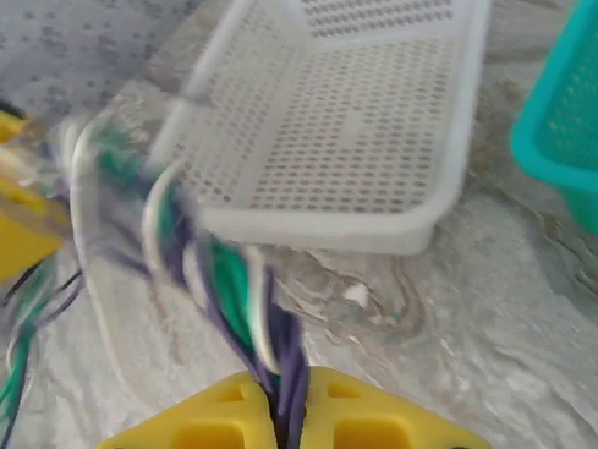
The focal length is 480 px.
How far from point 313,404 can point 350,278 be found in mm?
323

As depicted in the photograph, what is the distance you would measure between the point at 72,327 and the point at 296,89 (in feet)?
1.162

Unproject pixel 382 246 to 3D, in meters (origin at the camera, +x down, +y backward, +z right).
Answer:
(0.018, -0.388, 0.067)

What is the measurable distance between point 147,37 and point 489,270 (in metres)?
0.698

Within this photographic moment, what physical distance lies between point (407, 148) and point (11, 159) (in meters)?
0.356

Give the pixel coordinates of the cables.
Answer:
(239, 288)

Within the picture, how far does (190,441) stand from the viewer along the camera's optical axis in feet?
0.233

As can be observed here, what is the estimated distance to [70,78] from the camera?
0.727 meters

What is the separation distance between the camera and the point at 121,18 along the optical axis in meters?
0.760

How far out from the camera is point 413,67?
0.495 meters

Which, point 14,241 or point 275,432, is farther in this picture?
point 14,241

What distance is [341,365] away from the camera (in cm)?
35.9

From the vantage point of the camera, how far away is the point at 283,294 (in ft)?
1.350

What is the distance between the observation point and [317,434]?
6.8cm

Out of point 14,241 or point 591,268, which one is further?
point 591,268

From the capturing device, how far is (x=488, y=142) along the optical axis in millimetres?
418

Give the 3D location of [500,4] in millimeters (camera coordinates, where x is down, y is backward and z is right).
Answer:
(-235, -507, 215)

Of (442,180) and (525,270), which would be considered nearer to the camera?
(442,180)
